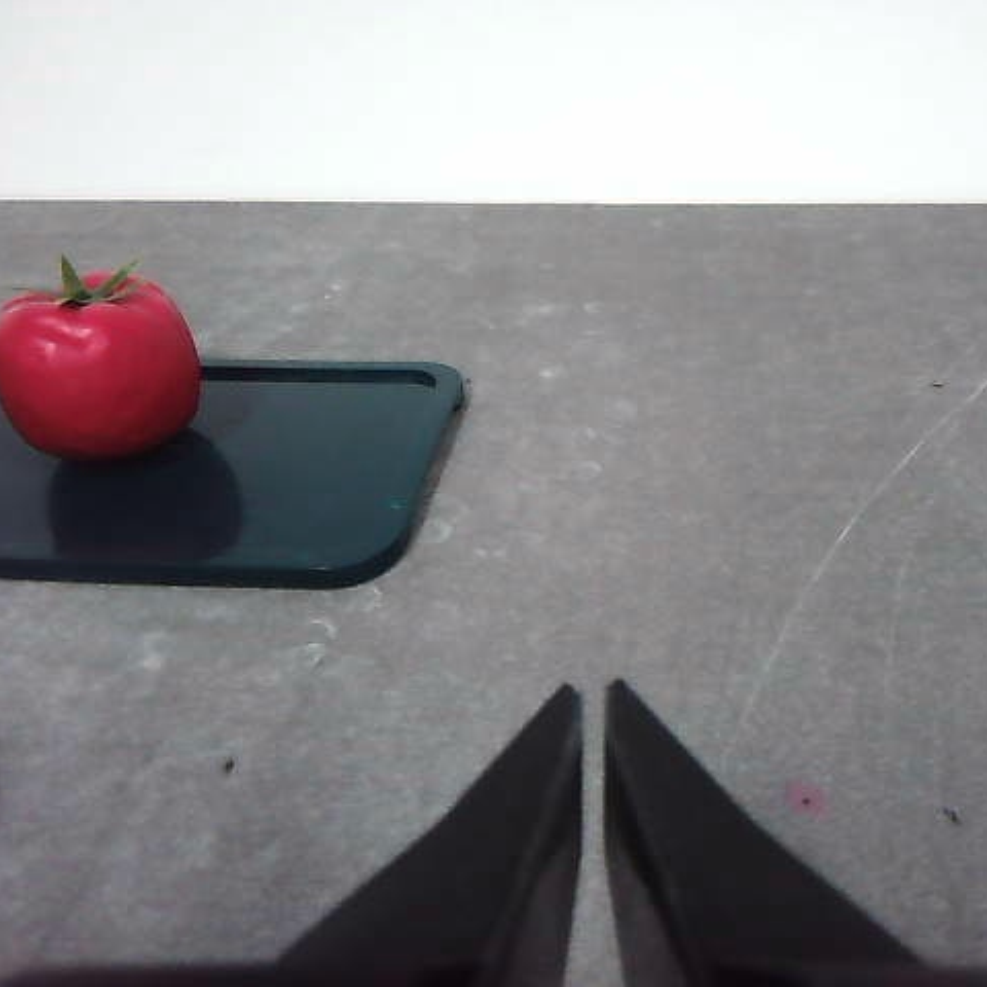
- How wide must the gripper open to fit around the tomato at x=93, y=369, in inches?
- 3.0in.
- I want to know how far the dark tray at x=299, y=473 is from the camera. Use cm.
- 37.9cm.
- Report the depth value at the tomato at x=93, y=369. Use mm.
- 349mm.
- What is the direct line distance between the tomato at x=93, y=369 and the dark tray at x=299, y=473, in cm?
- 8.3cm.
